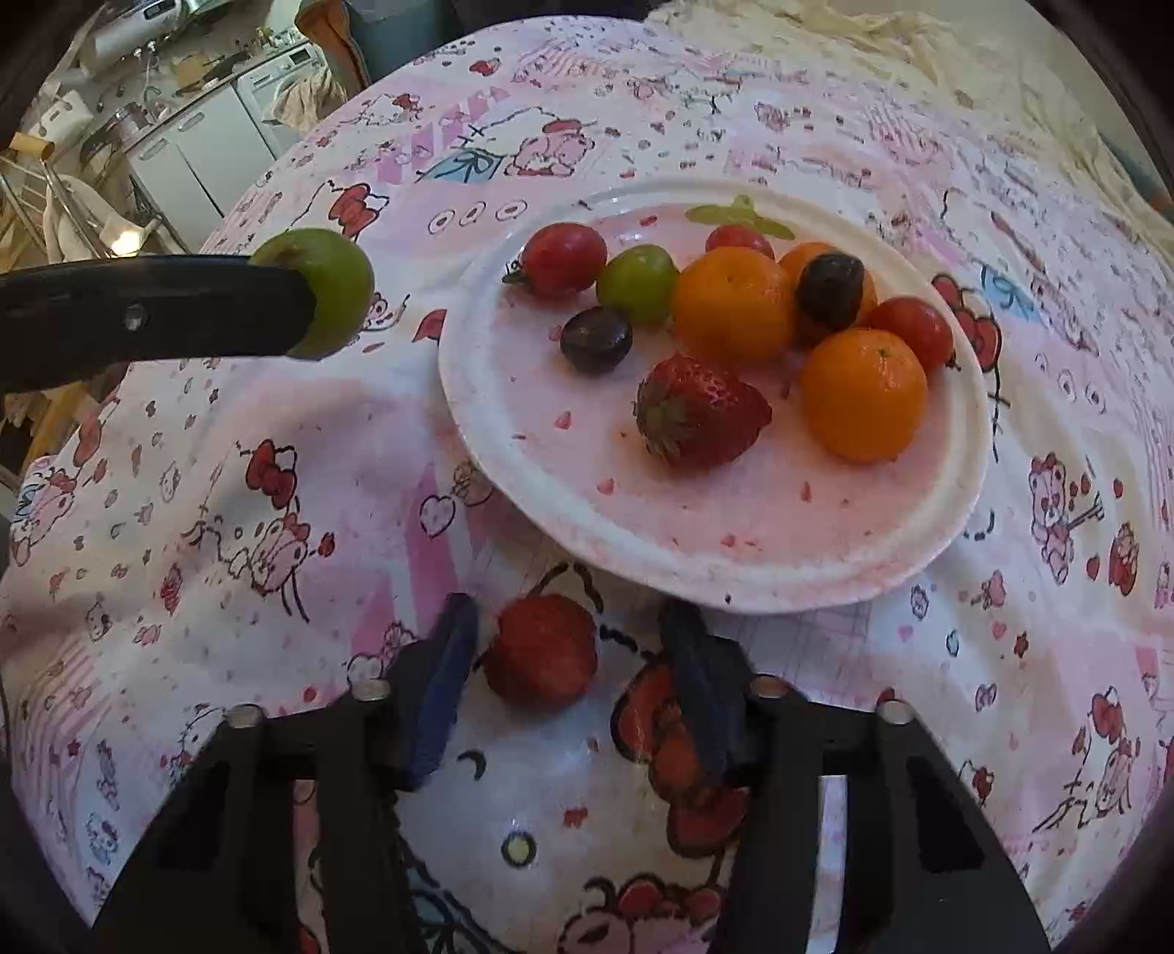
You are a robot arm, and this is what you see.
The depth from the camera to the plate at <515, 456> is 0.120 m.
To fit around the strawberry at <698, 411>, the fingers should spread 0.036 m.
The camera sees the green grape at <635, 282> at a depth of 0.149 m.
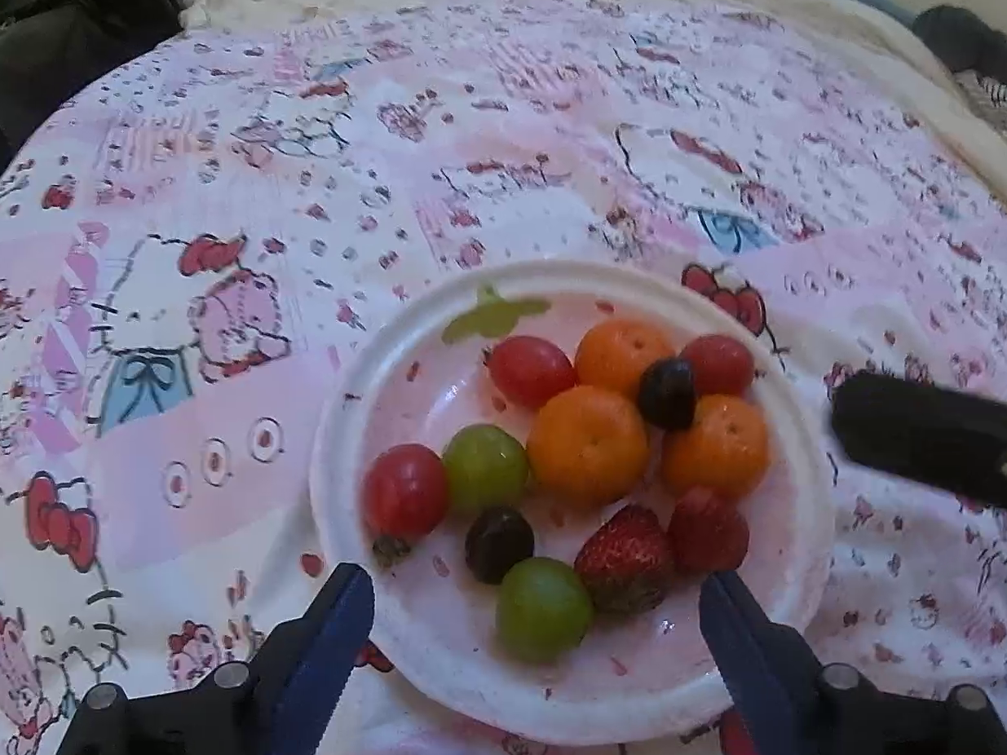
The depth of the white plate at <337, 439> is 0.169 m.
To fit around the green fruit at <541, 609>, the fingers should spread 0.031 m.
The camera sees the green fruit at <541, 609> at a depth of 0.148 m.
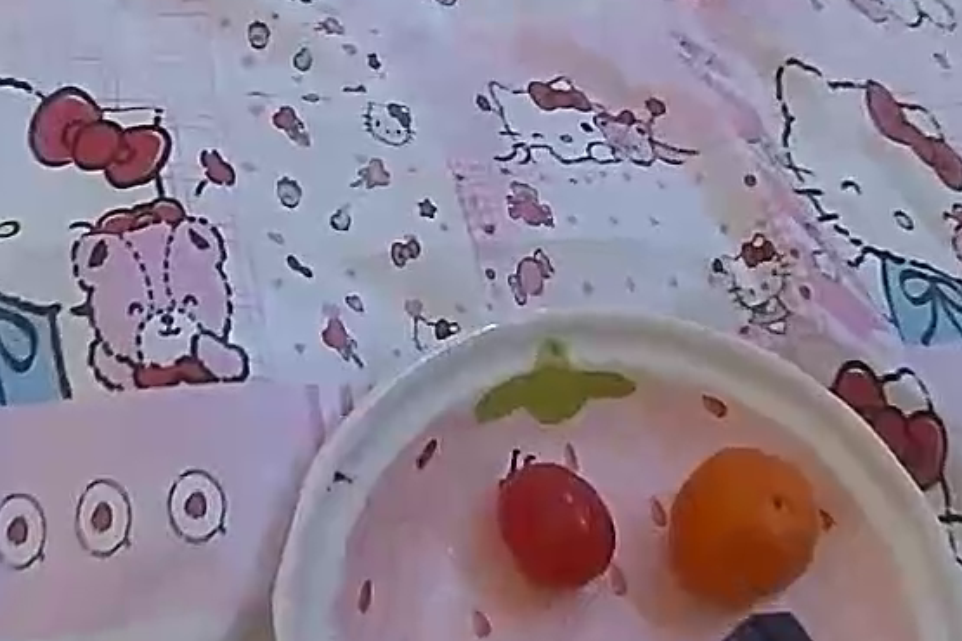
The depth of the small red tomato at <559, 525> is 0.270 m.
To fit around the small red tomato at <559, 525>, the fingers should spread 0.028 m.
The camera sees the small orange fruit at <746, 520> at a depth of 0.264 m.
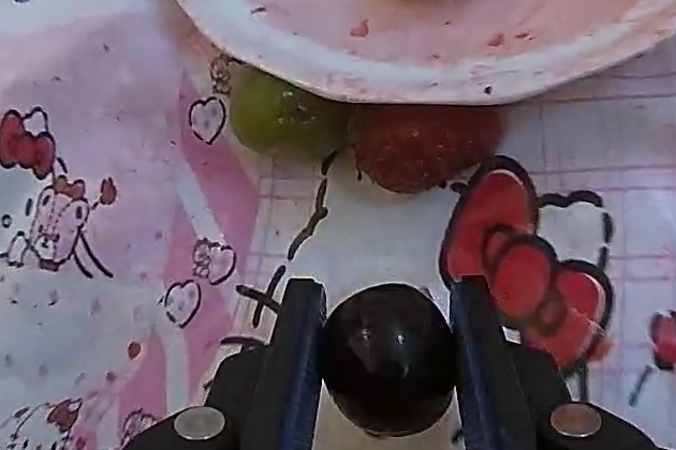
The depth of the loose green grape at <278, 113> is 0.162 m.
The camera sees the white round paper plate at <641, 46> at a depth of 0.136 m.
